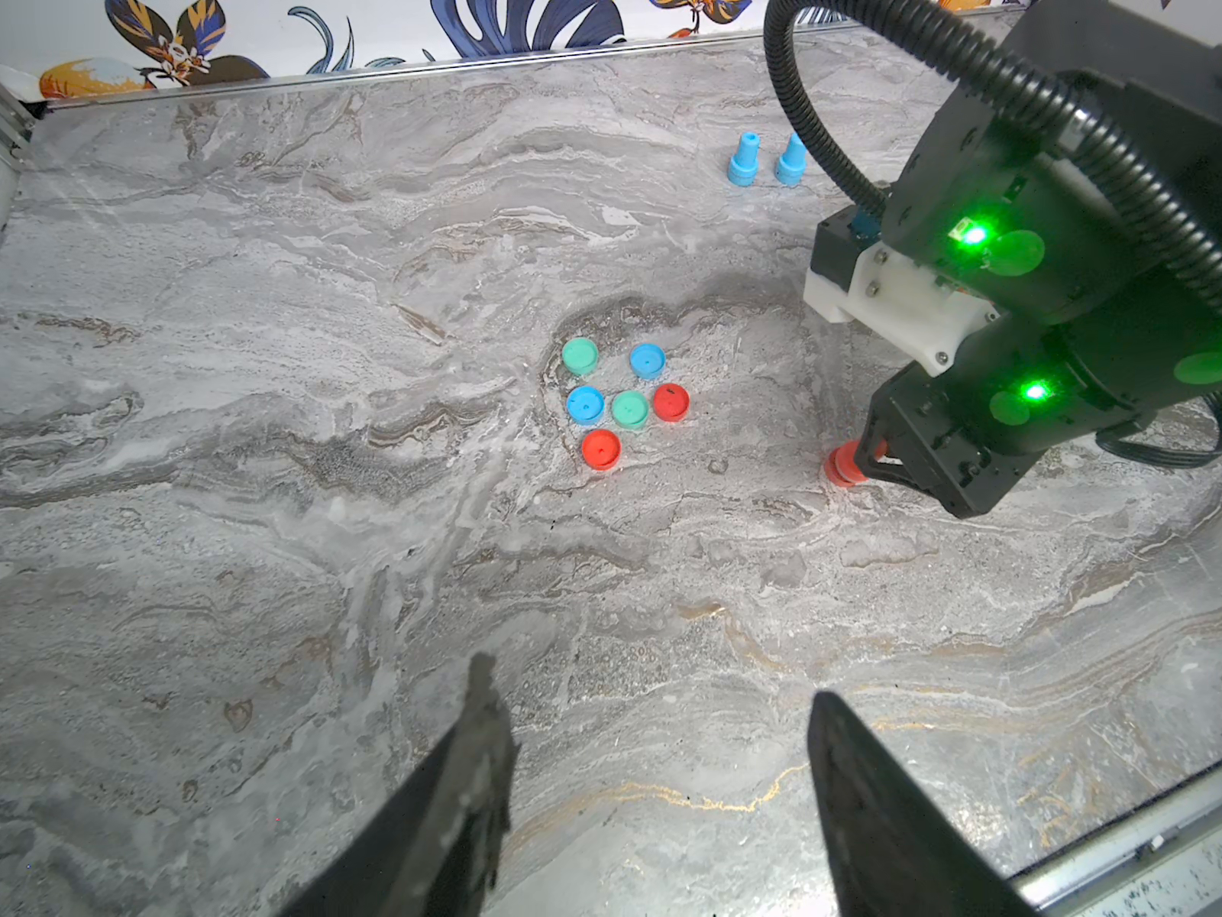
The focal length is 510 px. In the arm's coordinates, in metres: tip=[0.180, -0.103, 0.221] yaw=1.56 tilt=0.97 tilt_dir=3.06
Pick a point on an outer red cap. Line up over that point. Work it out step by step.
Outer red cap: pixel (601, 450)
Spot straight below the gripper: (620, 728)
Error right in the picture ≈ -0.019 m
Error up in the picture ≈ 0.156 m
Picture right, in the arm's axes = (cos(yaw), sin(yaw)) = (cos(1.56), sin(1.56)) = (0.011, 1.000)
Picture up, in the arm's axes = (-sin(yaw), cos(yaw)) = (-1.000, 0.011)
Move = error right * picture right + error up * picture up = -0.019 * (0.011, 1.000) + 0.156 * (-1.000, 0.011) = (-0.156, -0.017) m
New position = tip + move = (0.180, -0.103) + (-0.156, -0.017) = (0.024, -0.120) m
Distance to move = sqrt((-0.156)^2 + (-0.017)^2) = 0.157 m
Lined up already (within 0.02 m)? 0.157 >= 0.02, so no
